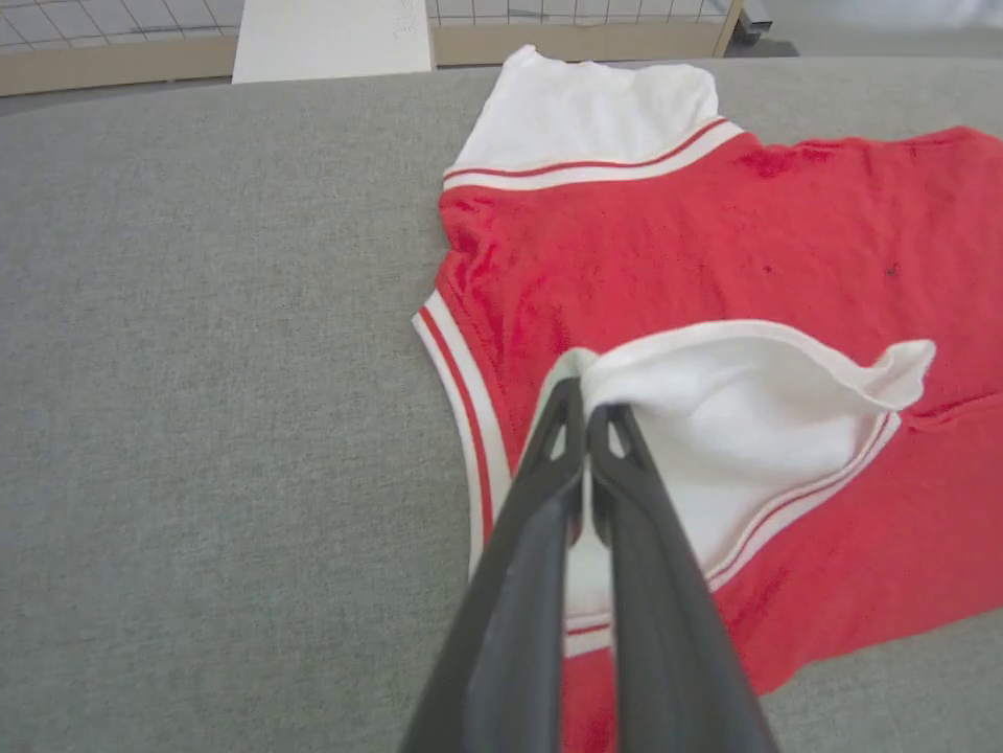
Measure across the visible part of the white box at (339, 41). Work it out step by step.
True size: about 23.5 cm
Edge pixels: (237, 41), (432, 41)
Size in pixels = 432 - 237 = 195 px
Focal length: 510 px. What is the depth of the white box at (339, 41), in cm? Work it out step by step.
Depth = focal length * true size / size in pixels = 510 * 23.5 / 195 = 61.5 cm
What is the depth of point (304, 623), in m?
0.172
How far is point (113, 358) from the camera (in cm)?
20.4
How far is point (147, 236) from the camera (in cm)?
22.9
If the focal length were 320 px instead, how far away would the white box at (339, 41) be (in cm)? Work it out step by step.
Depth = focal length * true size / size in pixels = 320 * 23.5 / 195 = 38.6 cm
